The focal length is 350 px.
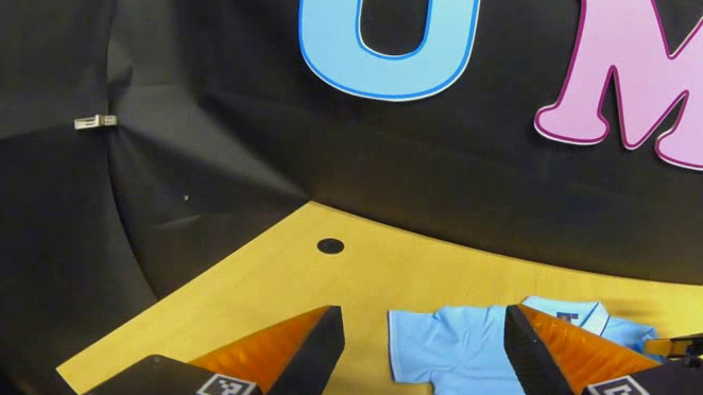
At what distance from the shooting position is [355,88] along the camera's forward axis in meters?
0.54

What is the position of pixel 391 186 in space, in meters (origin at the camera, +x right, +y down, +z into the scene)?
(0.076, -0.024, 0.659)

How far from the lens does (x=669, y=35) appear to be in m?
0.27

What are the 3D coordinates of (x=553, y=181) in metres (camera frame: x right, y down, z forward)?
(0.327, -0.025, 0.492)

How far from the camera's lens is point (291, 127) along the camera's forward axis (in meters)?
0.67

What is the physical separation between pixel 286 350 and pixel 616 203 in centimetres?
58.5

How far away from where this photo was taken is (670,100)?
12.43 inches

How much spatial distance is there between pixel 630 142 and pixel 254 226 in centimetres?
85.3

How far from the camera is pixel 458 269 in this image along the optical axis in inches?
25.21

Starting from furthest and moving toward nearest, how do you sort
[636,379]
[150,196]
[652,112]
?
1. [150,196]
2. [652,112]
3. [636,379]

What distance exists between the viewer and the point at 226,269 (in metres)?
0.60

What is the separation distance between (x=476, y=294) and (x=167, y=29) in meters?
0.94

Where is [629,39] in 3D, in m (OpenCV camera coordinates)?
(0.368, -0.242, 0.305)

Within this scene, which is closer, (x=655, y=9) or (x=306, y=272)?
(x=655, y=9)

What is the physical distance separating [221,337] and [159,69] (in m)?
0.66

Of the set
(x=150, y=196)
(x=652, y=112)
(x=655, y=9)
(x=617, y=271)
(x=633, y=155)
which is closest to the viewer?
(x=655, y=9)

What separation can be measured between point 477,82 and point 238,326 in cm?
55.0

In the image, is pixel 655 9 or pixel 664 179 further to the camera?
pixel 664 179

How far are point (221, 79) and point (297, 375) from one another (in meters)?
0.73

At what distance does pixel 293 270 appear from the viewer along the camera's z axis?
0.62m

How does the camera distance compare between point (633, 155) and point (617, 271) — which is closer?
point (633, 155)

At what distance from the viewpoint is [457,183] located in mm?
581

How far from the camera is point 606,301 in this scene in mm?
516
